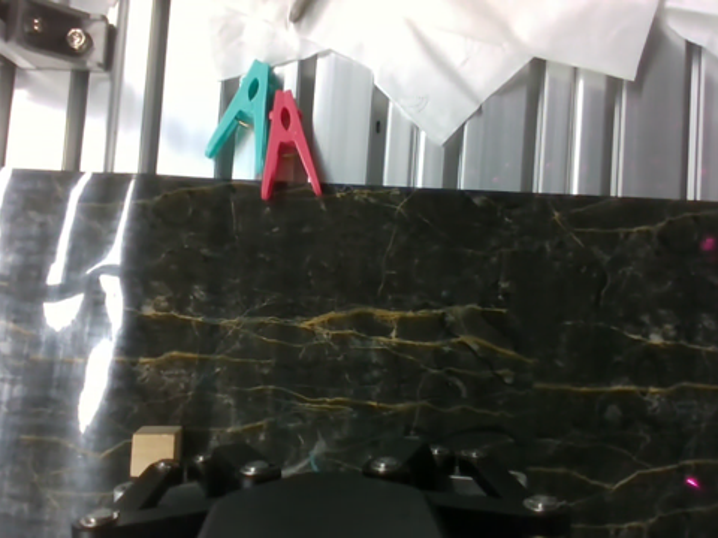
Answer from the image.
the point at [433, 408] z-depth (mm) = 343
direct distance the point at [247, 248]–the point at [262, 232] (mm) = 11
the point at [247, 248] depth (from camera) (mm) = 346
the point at [289, 334] z-depth (mm) = 344
the point at [189, 348] z distance from camera (mm) = 343
distance camera to the point at [112, 29] (mm) = 353
estimated depth of the point at [72, 493] (mm) = 338
camera depth of the point at [262, 232] (mm) = 346
